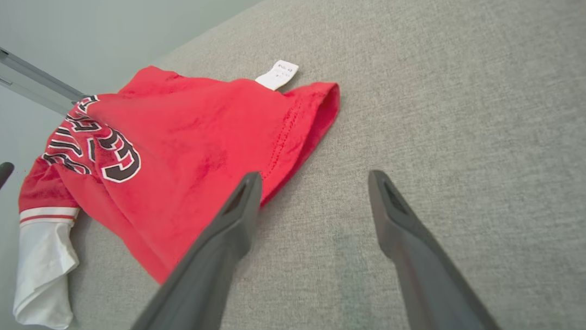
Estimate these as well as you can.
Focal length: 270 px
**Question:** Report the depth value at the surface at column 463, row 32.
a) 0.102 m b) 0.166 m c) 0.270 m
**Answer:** b

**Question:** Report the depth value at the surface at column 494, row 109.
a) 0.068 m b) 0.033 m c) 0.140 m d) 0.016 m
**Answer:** c

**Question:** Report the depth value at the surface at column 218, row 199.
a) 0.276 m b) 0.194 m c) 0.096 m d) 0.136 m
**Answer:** b

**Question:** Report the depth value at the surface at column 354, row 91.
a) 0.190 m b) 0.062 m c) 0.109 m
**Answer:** a

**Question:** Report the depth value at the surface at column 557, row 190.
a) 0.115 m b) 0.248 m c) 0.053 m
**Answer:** a

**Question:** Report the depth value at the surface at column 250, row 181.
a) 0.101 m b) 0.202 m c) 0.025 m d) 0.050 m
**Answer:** a

